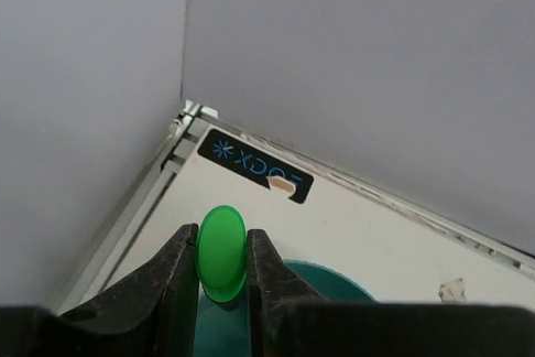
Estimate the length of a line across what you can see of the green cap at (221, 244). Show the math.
Physical size ≈ 2.9 cm
Edge pixels: (221, 206), (221, 302)
Size in pixels = 302 - 206 = 96 px
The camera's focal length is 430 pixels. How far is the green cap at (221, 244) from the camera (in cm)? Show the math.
Distance from the camera = focal length × physical size / size in pixels = 430 × 2.9 / 96 = 13.0 cm
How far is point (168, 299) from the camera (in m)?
0.086
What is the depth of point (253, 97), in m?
0.403
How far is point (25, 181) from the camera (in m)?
0.242
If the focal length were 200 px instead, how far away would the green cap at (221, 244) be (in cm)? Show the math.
Distance from the camera = focal length × physical size / size in pixels = 200 × 2.9 / 96 = 6.0 cm
